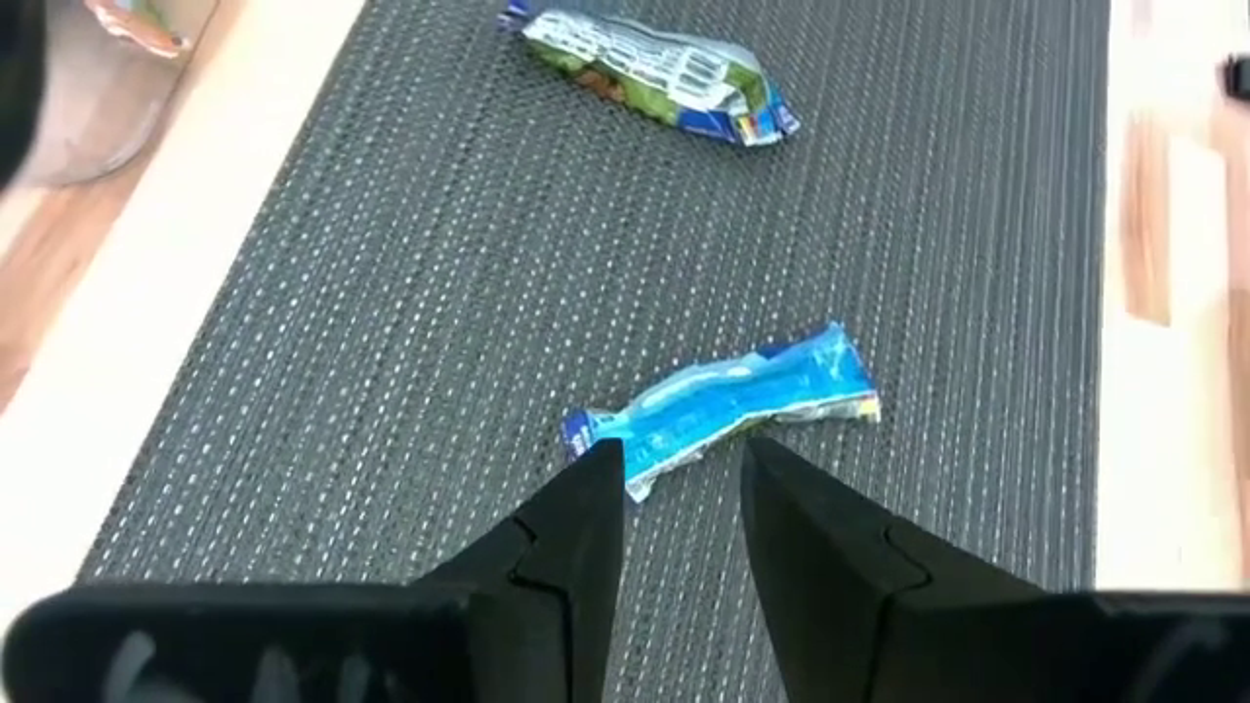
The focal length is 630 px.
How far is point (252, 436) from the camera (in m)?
0.216
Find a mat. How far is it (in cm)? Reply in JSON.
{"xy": [391, 293], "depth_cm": 23.8}
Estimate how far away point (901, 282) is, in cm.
27.6
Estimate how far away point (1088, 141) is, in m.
0.318
